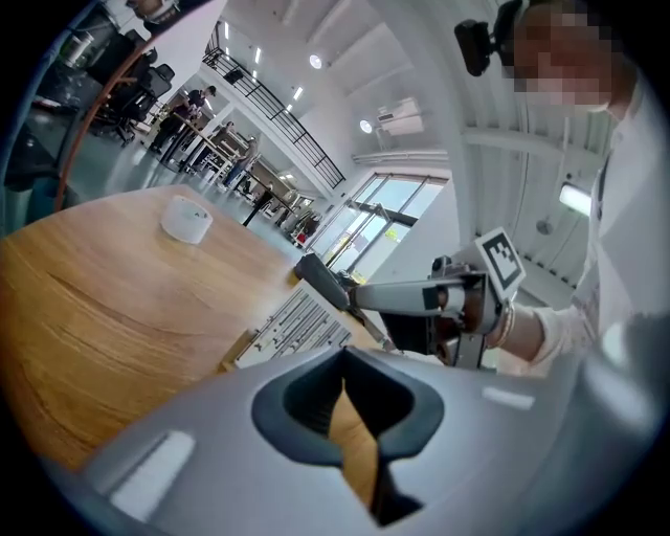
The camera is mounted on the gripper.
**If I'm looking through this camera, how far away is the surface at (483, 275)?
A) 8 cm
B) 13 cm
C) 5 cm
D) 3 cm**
B

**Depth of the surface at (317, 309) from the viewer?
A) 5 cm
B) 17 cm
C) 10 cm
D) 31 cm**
B

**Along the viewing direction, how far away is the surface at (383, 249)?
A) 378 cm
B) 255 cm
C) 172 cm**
A

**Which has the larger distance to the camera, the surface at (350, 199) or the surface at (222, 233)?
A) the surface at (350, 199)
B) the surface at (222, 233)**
A

